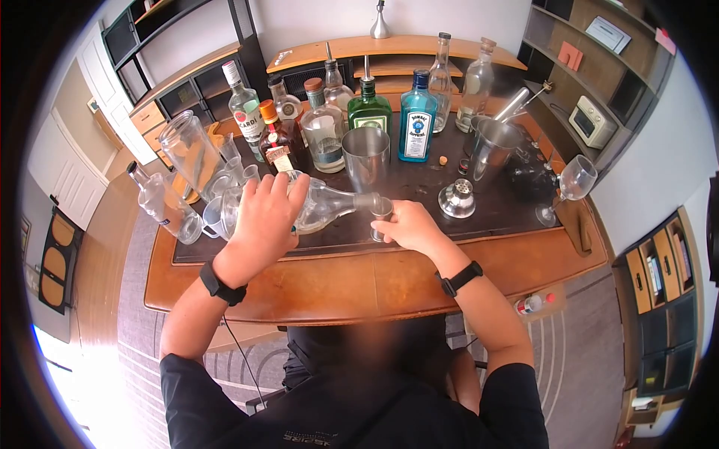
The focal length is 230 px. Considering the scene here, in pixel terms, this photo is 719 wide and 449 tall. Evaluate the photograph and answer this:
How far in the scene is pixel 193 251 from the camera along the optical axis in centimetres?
46.1

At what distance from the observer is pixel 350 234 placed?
47.0cm

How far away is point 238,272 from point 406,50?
1.50 metres

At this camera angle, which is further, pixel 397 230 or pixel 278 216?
pixel 397 230

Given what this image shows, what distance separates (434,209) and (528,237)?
238 millimetres

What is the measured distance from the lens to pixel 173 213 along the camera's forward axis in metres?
0.43

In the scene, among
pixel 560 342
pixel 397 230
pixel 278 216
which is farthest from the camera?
pixel 560 342

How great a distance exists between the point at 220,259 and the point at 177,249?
419 millimetres

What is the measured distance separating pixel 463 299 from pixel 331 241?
274 millimetres

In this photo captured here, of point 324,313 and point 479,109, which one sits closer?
point 324,313

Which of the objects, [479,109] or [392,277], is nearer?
[392,277]

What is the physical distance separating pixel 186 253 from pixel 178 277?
0.228 ft

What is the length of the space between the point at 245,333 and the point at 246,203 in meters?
0.77

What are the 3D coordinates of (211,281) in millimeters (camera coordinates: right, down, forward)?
(-194, 64, 220)

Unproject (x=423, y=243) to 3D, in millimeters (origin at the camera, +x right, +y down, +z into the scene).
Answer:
(74, 24, 345)

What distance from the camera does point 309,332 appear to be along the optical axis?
0.53 metres

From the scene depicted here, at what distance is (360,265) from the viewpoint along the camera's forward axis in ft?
1.41

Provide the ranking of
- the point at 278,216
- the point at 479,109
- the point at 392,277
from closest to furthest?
the point at 278,216, the point at 392,277, the point at 479,109

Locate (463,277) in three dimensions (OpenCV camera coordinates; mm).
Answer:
(135, 76, 326)

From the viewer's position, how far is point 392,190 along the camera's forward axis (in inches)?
20.72

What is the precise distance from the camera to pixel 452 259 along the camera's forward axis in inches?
13.19

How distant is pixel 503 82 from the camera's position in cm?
131.0

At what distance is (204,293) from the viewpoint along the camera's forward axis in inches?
8.52
